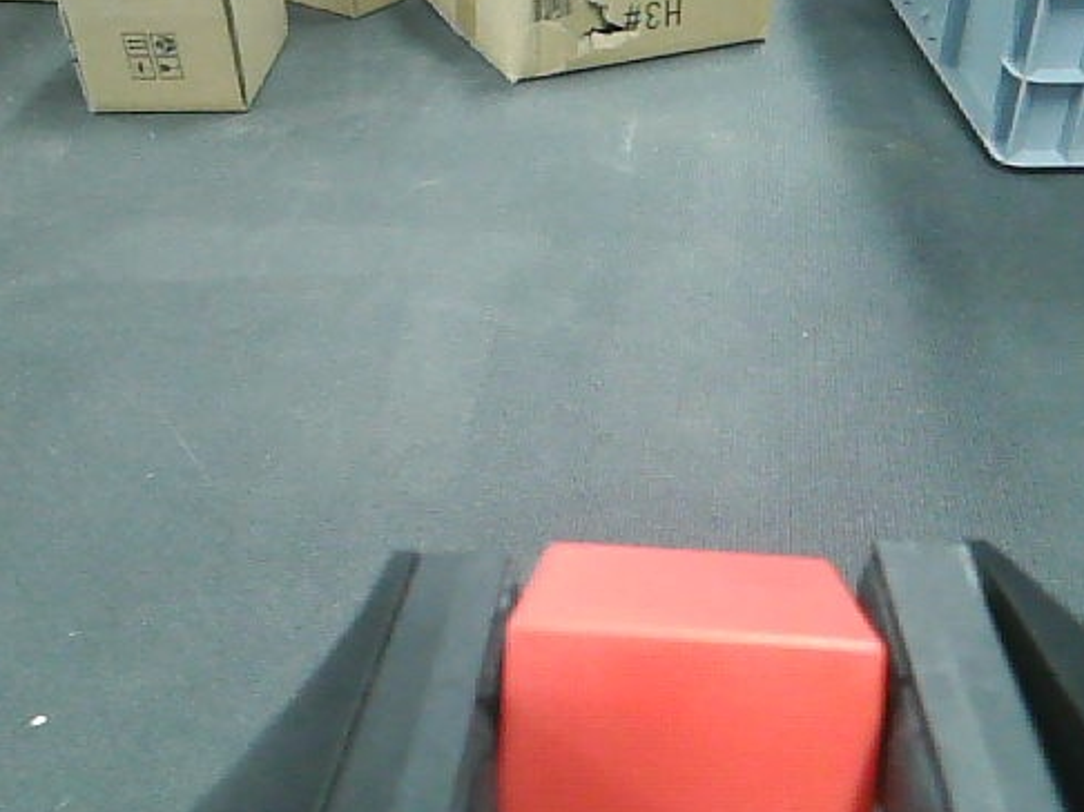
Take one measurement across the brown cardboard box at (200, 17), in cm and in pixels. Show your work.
Actual span ≈ 17.7 cm
Endpoints: (63, 17), (286, 17)
Span in pixels = 286 - 63 = 223 px
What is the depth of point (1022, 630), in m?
0.093
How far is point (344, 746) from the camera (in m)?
0.078
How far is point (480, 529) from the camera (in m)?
0.484
